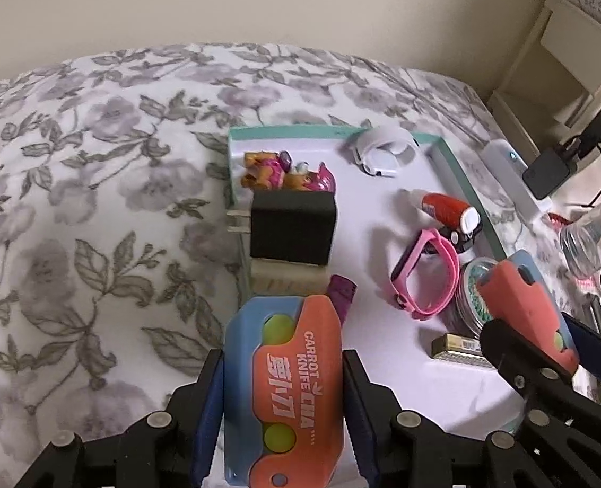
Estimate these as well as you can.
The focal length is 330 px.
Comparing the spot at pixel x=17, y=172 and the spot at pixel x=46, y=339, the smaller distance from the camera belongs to the spot at pixel x=46, y=339.
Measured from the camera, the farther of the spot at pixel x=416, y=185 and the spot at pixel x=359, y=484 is the spot at pixel x=416, y=185.
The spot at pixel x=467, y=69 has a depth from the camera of 20 inches.
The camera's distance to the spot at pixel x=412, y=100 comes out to 16 inches.
